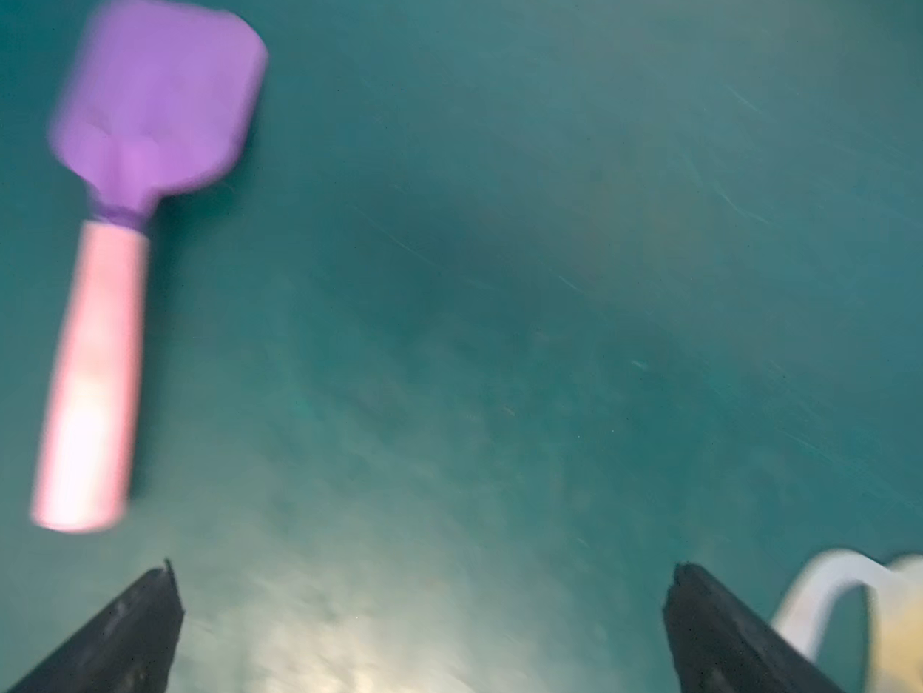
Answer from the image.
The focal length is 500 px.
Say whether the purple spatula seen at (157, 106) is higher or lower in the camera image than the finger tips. higher
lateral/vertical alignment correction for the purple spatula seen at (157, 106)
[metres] left by 0.109 / up by 0.063
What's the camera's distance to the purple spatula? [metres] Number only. 0.210
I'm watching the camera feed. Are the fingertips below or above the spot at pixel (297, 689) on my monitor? above
